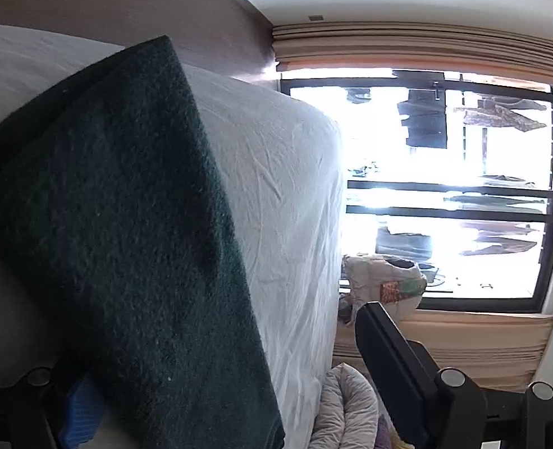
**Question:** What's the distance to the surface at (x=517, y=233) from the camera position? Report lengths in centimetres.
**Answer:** 259.0 centimetres

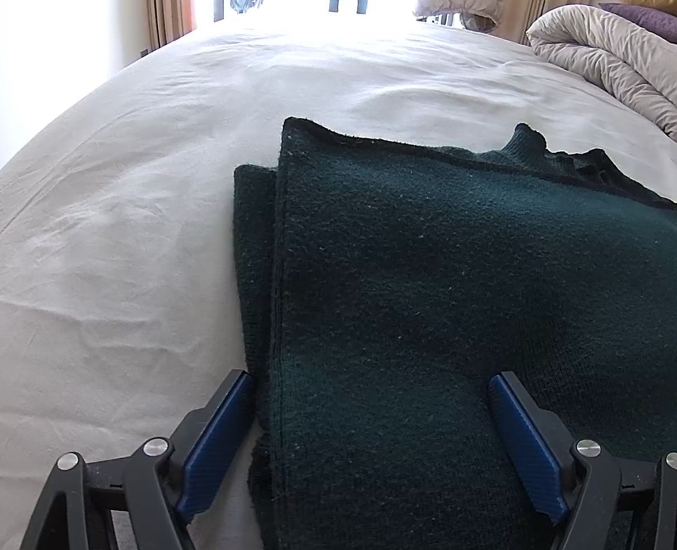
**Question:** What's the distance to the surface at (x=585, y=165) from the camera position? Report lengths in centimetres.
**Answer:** 23.4 centimetres

